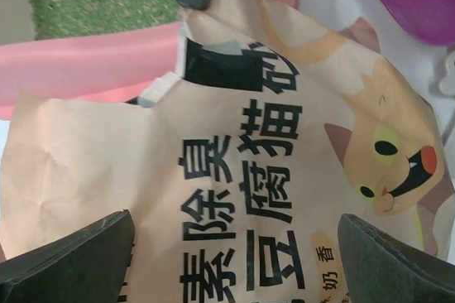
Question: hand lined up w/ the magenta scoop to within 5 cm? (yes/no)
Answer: No

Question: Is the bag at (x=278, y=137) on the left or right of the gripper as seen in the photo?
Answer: right

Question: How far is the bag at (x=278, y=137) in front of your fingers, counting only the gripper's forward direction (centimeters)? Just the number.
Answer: 3.3

